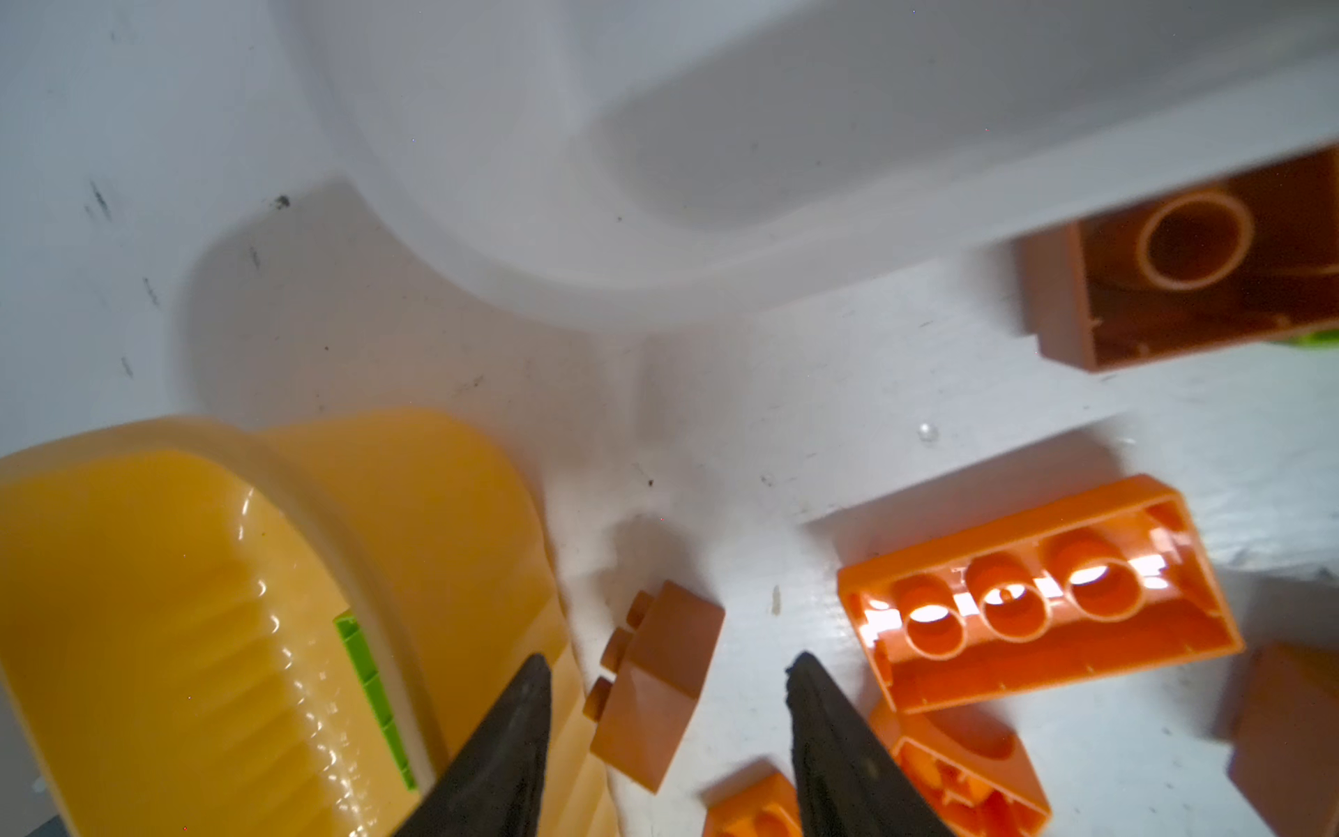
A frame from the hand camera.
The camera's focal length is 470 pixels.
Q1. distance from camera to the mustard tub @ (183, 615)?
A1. Close to 6.8 in.

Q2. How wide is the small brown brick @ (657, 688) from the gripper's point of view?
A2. I'd estimate 1.0 in.

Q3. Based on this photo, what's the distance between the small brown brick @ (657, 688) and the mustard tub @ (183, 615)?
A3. I get 7.4 in.

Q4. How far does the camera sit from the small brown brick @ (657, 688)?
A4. Close to 4.3 in.

